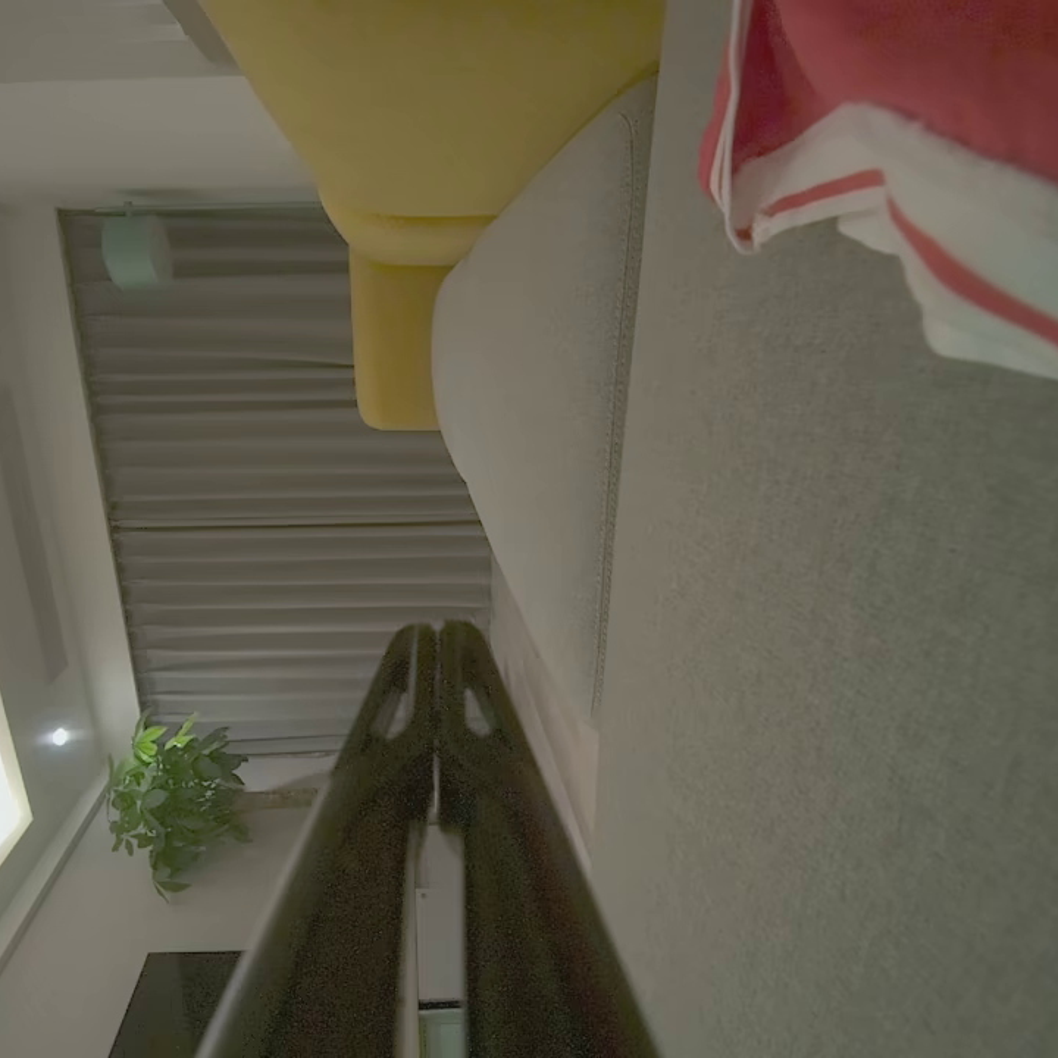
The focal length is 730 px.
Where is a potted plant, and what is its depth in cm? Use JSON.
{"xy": [177, 783], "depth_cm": 346.6}
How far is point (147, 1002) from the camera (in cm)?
278.2
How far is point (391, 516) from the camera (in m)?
3.942
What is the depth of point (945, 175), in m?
0.100
